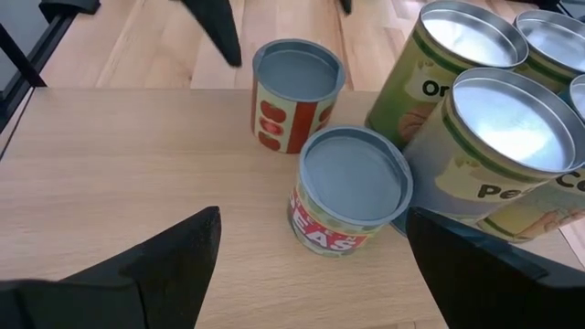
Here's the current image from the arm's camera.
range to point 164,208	19 cm
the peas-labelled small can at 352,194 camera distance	16 cm
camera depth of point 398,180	17 cm
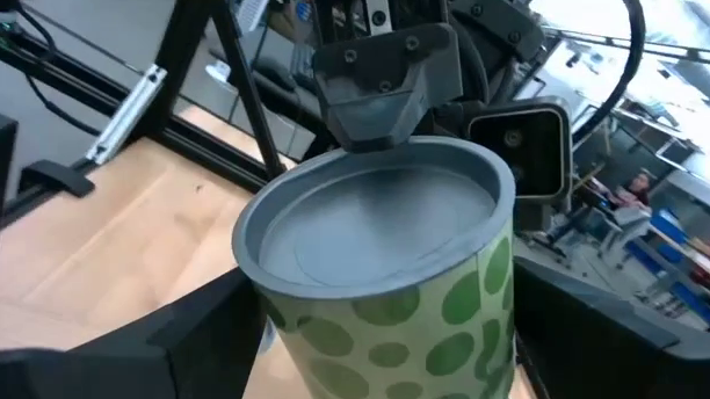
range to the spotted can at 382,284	7 cm
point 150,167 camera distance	50 cm
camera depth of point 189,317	7 cm
